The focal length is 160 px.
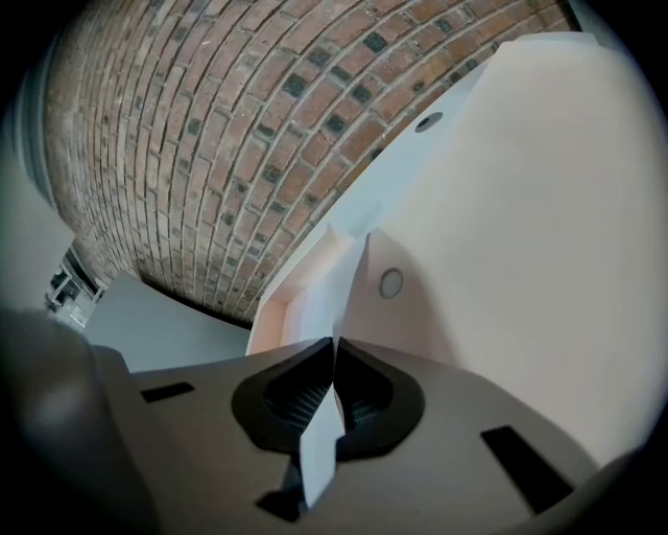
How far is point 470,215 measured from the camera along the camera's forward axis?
3.99 inches

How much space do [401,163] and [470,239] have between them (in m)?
0.19

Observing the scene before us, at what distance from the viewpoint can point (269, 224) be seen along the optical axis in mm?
435

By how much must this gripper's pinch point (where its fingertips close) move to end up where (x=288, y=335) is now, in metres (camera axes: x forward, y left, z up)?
(0.130, 0.067, -0.066)

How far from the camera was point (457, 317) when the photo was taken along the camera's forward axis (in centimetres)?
8.4

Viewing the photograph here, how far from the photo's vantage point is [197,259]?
0.51 m

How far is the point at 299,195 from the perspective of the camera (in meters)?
0.38

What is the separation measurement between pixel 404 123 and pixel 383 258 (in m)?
0.34

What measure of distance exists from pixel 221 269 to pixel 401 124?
0.74 m

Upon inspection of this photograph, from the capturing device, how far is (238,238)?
1.514ft

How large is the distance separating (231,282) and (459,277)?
750 mm

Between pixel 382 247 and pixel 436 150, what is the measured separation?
0.15 metres

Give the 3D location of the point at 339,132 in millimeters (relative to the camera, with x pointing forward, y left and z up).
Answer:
(283, -12, 281)

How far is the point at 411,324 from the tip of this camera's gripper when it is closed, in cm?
6.6

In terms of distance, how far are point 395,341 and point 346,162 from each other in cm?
36.8

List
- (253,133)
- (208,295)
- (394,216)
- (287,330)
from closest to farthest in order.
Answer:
(394,216)
(287,330)
(253,133)
(208,295)

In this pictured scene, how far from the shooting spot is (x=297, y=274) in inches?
9.15

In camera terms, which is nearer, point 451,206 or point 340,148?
point 451,206

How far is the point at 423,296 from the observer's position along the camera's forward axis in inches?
4.37

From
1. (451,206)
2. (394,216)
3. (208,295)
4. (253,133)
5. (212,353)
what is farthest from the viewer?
(208,295)

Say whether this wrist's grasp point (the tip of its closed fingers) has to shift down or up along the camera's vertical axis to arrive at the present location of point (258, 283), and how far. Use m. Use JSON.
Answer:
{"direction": "down", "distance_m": 0.036}

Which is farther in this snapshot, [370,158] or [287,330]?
[370,158]

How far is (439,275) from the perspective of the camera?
0.11m

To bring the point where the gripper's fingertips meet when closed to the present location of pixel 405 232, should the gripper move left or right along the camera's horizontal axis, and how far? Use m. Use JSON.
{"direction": "right", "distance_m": 0.082}

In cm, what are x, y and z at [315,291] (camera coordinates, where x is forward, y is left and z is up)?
(24.9, 3.0, -4.5)

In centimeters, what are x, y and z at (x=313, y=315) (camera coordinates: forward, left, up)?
(22.7, 3.1, -7.8)

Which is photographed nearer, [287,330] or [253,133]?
[287,330]
